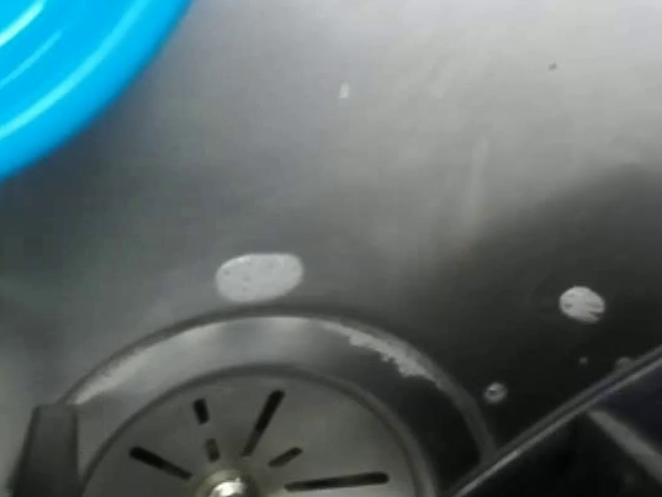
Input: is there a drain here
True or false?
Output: true
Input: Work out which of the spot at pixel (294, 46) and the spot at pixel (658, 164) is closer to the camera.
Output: the spot at pixel (294, 46)
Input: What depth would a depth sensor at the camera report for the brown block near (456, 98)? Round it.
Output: I can't tell, because I don't see any brown block.
